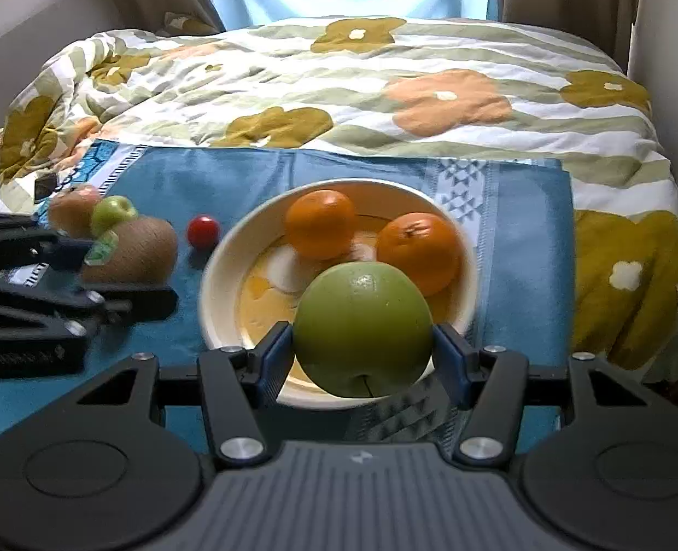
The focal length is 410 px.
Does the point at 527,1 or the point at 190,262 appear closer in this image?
the point at 190,262

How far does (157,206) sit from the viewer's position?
0.429 m

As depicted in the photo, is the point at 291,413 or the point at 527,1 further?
the point at 527,1

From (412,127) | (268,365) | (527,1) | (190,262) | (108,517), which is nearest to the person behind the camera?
(108,517)

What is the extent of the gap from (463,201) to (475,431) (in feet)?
1.053

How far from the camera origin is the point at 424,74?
87.9 centimetres

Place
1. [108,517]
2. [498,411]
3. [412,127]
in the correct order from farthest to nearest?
[412,127] → [498,411] → [108,517]

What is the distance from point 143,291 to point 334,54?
1070 millimetres

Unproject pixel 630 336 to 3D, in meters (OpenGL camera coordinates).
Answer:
(0.398, -0.095, -0.454)

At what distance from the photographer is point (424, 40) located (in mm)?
983

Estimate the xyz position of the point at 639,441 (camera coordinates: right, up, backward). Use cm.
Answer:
(5.0, -3.0, -5.1)

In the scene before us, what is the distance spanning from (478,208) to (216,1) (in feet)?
5.836

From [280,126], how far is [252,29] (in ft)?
2.522

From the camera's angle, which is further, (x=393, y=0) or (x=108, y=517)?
(x=393, y=0)

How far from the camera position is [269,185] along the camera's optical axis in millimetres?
414

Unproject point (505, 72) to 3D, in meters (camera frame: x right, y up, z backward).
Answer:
(0.401, 0.484, -0.837)

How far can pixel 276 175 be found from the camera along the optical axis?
1.387 ft

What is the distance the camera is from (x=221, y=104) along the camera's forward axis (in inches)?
38.20

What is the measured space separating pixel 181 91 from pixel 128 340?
985 millimetres

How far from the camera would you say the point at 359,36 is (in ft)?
3.489

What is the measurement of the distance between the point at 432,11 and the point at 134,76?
1137 millimetres

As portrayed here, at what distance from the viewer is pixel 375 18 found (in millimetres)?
1118

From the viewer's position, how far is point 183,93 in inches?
41.05
